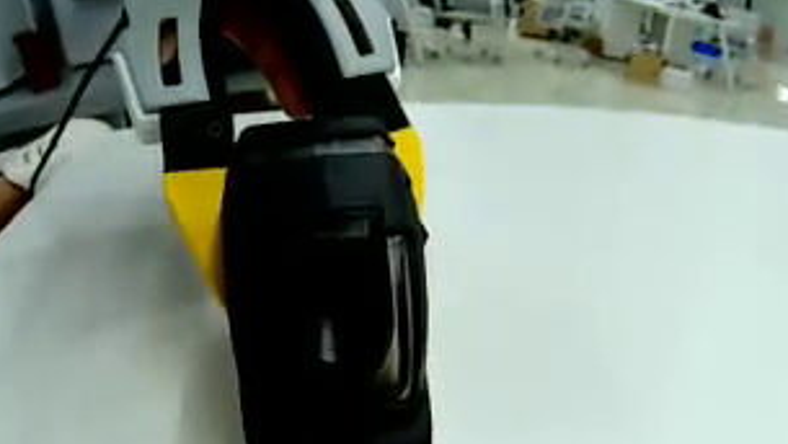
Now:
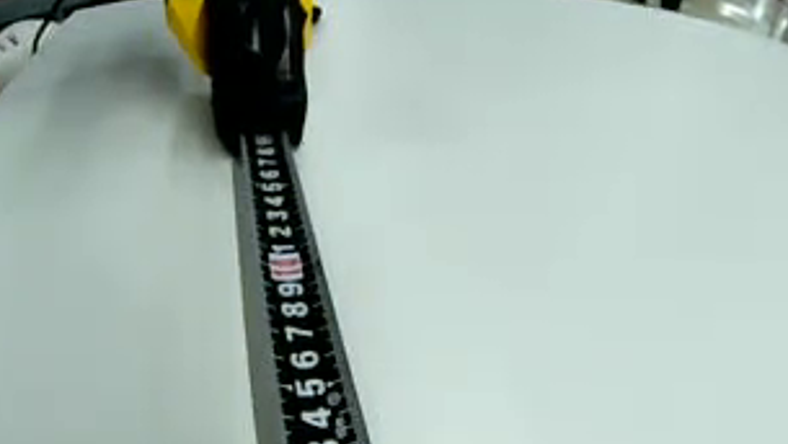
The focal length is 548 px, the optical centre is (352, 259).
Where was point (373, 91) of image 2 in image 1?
[520, 344]
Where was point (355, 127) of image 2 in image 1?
[504, 441]
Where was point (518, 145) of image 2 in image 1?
out of view
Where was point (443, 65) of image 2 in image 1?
[609, 277]
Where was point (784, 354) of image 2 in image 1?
out of view
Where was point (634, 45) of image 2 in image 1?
out of view
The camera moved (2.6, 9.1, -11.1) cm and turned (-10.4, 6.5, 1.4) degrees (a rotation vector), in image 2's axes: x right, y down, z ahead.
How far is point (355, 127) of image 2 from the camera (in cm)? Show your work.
Same point in image 1: (504, 441)
Lens distortion: too large to triangulate
Estimated depth ≈ 27.2 cm
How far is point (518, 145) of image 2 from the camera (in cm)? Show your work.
Same point in image 1: out of view, so can't triangulate
Estimated depth ≈ 26.5 cm
